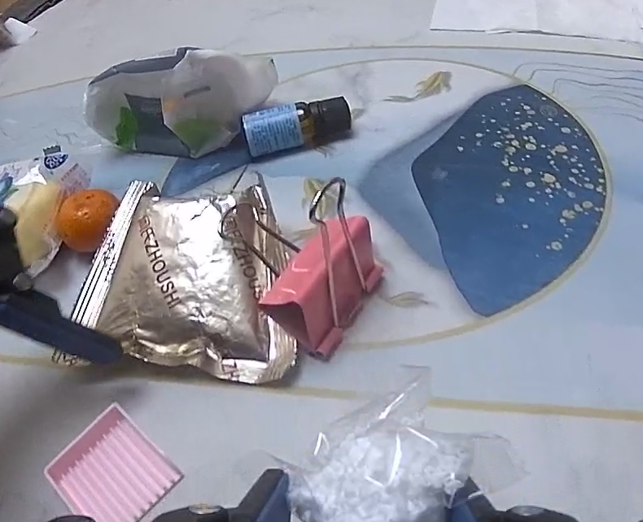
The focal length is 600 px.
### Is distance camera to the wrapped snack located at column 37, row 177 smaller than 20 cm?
No

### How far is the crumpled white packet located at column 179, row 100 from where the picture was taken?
The camera is 33.0 cm from the crumpled white packet located at column 179, row 100.

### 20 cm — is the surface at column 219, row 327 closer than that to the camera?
No

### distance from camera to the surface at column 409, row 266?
Depth: 27.0 cm.

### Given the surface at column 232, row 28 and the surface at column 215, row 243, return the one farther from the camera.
The surface at column 232, row 28 lies farther out.

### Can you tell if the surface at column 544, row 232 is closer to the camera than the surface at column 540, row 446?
No

